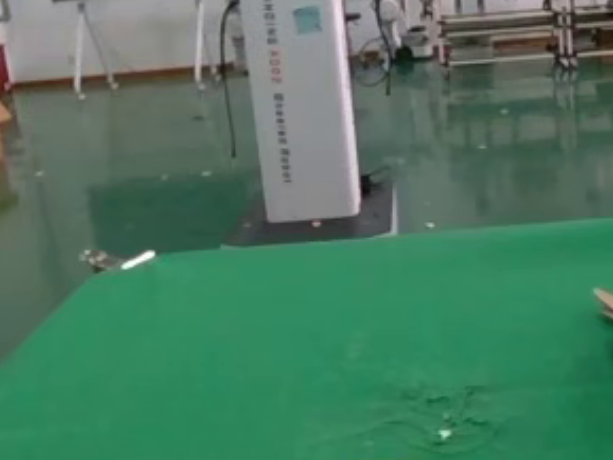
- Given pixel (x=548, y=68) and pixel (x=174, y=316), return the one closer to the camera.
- Pixel (x=174, y=316).
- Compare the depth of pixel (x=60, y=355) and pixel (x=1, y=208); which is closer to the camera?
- Pixel (x=60, y=355).
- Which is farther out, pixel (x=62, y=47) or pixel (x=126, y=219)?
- Pixel (x=62, y=47).
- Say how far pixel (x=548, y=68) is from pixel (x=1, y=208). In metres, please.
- 3.45m.
